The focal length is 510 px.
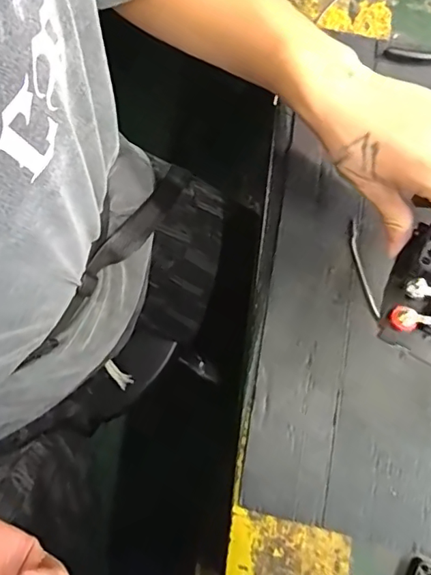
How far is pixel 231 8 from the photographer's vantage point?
319 mm

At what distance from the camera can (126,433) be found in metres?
0.963

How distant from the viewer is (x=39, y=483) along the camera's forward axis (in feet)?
1.886

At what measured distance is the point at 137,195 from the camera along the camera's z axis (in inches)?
18.84

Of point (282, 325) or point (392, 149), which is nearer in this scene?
point (392, 149)

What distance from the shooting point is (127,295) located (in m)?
0.494

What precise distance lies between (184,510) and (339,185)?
25.96 inches

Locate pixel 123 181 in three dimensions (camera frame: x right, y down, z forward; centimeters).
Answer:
(-8.7, -10.1, 46.9)

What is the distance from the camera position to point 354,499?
41.6cm

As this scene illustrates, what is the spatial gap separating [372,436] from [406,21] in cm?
36.5

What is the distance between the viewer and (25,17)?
0.185m

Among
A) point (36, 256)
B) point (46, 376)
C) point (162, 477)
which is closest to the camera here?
point (36, 256)

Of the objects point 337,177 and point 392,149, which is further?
point 337,177

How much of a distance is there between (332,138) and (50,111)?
7.33 inches

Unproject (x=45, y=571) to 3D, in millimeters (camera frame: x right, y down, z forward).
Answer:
(-104, 169, 329)

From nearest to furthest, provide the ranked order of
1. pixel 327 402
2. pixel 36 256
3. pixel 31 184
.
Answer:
pixel 31 184 < pixel 36 256 < pixel 327 402

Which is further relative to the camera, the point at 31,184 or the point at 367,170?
the point at 367,170

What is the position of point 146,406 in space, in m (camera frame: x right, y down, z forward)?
(-0.135, 0.223, 1.012)

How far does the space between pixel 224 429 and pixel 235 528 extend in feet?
2.012

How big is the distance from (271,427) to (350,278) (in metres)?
0.134

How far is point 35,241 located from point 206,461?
76.8cm

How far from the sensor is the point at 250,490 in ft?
1.348

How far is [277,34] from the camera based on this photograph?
31.6 cm
